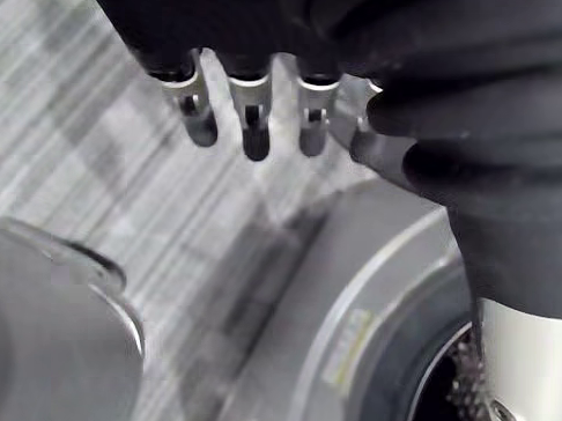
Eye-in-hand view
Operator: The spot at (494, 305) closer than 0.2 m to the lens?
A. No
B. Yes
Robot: B.
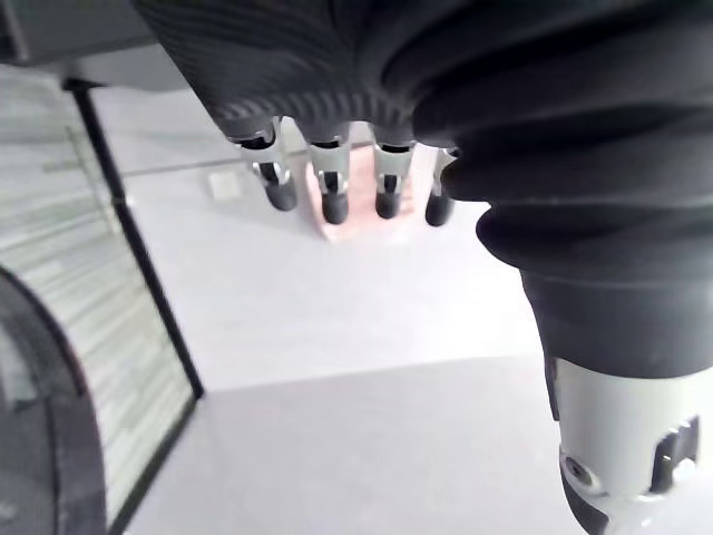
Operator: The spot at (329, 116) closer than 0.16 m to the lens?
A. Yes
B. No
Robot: A.
